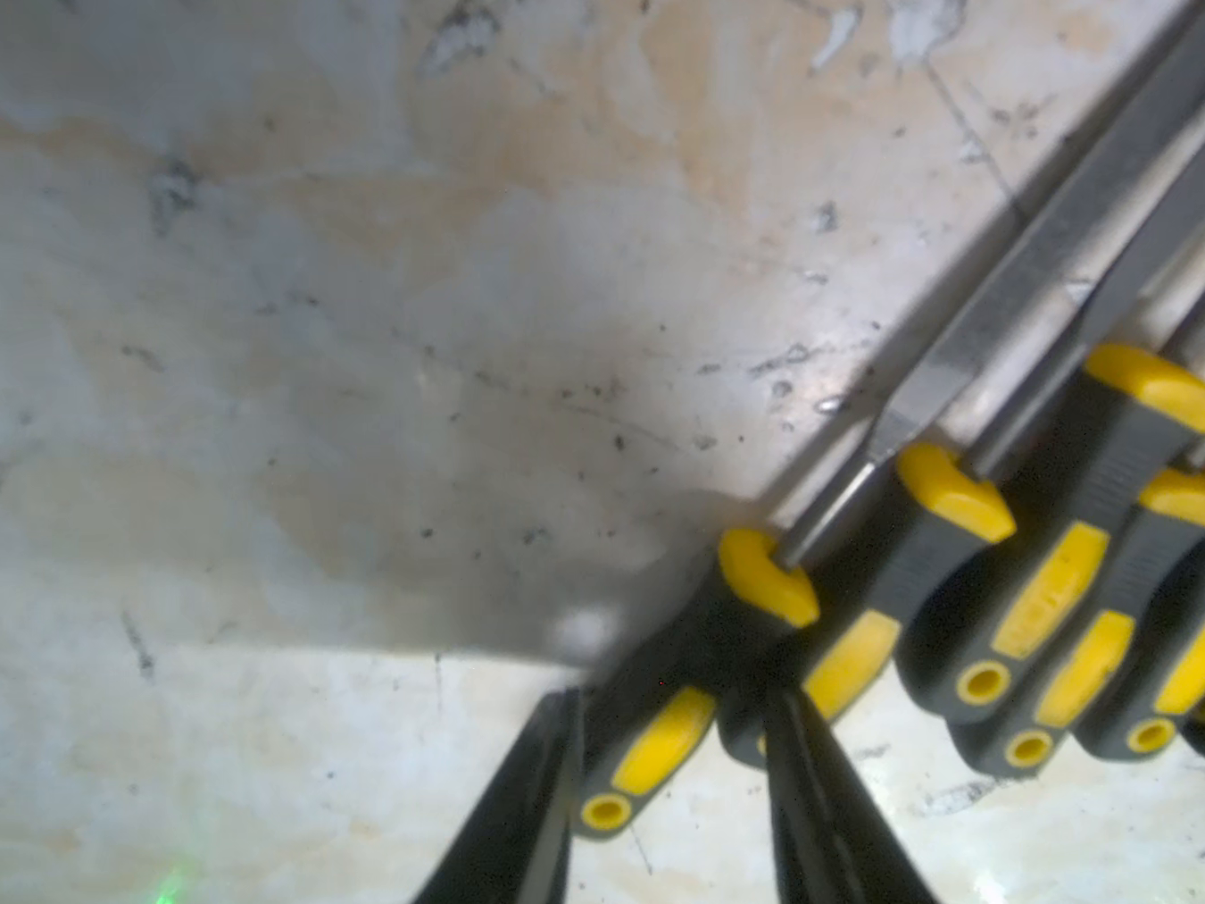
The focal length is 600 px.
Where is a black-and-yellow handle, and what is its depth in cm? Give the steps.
Position in the image: (1140, 406)
Edge pixels: (912, 698), (1174, 364)
Size in the image = √((1174 − 912)² + (698 − 364)²) = 424 px
Actual size ≈ 5.8 cm
Depth = focal length × actual size ÷ size in the image = 600 × 5.8 ÷ 424 = 8.2 cm
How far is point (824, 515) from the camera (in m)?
0.091
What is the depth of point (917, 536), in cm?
8.4
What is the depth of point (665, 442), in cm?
8.5
